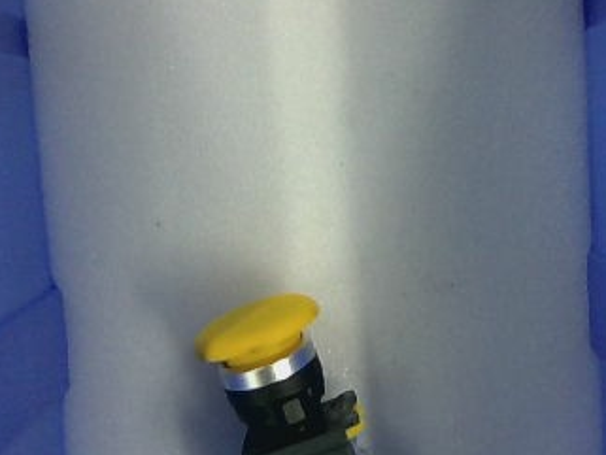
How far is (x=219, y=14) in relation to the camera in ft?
0.900

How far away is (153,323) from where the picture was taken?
0.286 m

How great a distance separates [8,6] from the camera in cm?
25.9

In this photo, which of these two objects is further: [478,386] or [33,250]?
[478,386]

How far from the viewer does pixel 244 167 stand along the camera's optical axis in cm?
28.0

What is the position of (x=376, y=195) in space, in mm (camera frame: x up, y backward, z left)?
(10, -281, -24)

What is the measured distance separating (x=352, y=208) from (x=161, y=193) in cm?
6.0

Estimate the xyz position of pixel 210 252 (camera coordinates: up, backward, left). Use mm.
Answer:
(-8, -283, 29)

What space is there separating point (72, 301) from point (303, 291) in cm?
7.2

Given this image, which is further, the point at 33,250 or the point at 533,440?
the point at 533,440

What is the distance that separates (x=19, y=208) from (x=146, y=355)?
6.2 centimetres

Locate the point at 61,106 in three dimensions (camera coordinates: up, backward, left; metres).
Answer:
(0.038, -0.277, 0.074)

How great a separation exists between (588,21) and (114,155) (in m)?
0.155

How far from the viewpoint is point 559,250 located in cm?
28.1

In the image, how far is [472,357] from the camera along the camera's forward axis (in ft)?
0.941

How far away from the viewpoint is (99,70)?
0.907ft

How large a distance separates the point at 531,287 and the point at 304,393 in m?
0.083

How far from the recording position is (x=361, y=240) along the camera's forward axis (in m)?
0.283

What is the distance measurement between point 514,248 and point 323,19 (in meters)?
0.096

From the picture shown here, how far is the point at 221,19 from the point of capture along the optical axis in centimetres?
27.5
